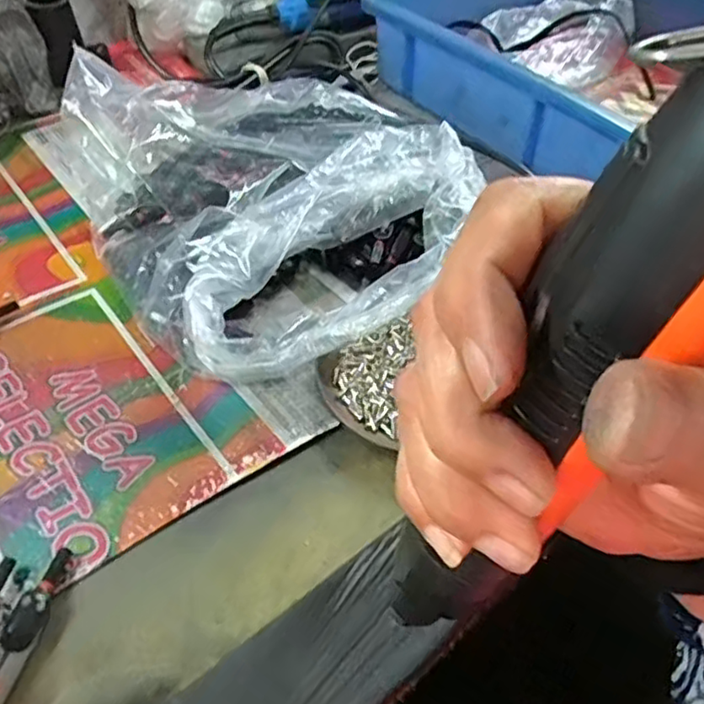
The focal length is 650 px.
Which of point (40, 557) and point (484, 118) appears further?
point (484, 118)

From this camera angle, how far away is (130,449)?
330mm

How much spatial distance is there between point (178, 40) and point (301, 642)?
0.574 m

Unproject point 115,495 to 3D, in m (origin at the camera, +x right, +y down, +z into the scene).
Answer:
(-0.113, 0.069, 0.310)

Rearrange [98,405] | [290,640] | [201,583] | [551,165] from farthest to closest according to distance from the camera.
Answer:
[551,165], [98,405], [201,583], [290,640]

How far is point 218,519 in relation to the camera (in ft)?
0.993

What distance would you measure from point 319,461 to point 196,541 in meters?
0.069

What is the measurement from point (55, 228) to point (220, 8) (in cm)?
31.4

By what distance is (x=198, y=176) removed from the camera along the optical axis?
432 mm

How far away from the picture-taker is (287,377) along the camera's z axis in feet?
1.183

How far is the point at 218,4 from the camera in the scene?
63.3 centimetres

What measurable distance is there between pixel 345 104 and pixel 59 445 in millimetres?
324

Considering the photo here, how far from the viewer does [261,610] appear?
274mm

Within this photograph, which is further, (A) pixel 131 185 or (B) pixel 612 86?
(B) pixel 612 86

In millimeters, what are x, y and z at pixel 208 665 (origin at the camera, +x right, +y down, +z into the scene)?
(-57, 125, 257)

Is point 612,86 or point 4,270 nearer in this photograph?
point 4,270

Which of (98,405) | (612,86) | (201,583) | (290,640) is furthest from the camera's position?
(612,86)

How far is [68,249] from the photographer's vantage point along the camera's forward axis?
0.442 metres

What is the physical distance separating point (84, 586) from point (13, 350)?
16.2cm

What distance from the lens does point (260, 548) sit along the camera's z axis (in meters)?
0.294

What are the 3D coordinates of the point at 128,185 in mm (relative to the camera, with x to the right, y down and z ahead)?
(-149, -111, 431)

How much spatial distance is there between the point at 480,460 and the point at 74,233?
0.404 m

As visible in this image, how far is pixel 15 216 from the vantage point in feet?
1.535
